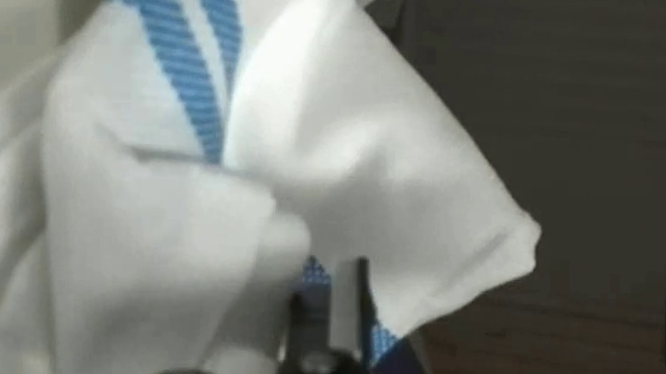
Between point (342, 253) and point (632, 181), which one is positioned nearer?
point (342, 253)

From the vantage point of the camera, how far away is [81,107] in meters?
0.14

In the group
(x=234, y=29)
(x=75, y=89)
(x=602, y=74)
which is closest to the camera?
(x=75, y=89)

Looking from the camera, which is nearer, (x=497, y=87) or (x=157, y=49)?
(x=157, y=49)

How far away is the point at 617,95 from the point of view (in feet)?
1.37

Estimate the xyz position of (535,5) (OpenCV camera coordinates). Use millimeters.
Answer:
(97, -87, 416)

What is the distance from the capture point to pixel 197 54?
154mm

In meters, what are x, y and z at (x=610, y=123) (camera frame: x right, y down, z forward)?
(0.134, -0.031, 0.419)

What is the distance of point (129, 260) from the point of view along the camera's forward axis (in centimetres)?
13.8

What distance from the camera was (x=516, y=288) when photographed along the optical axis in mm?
439

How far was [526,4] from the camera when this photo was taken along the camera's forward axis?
416 mm

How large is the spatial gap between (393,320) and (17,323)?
79 mm

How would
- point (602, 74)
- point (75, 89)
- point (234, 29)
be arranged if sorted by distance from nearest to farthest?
point (75, 89)
point (234, 29)
point (602, 74)

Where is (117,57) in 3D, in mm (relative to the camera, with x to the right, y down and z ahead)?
(-35, -21, 142)

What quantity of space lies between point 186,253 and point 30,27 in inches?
1.82

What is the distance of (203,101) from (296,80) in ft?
0.11

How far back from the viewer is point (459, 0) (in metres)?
0.42

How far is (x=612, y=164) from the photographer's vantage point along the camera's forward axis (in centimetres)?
42.2

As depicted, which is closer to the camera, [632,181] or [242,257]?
[242,257]

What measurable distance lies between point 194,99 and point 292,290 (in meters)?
0.04

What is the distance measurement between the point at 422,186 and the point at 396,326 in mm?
31

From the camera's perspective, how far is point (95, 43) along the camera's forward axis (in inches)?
5.55

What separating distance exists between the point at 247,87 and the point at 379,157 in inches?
1.30
